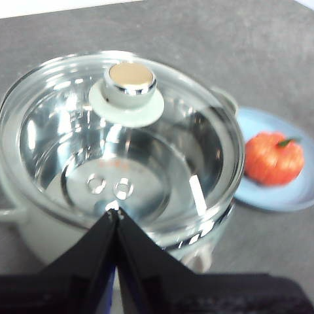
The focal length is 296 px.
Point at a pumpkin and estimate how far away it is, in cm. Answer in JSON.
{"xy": [274, 157], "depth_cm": 39.2}
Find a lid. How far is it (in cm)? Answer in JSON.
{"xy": [127, 98], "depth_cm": 24.6}
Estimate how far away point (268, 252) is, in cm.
37.0
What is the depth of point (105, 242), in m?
0.098
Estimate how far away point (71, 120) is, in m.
0.341
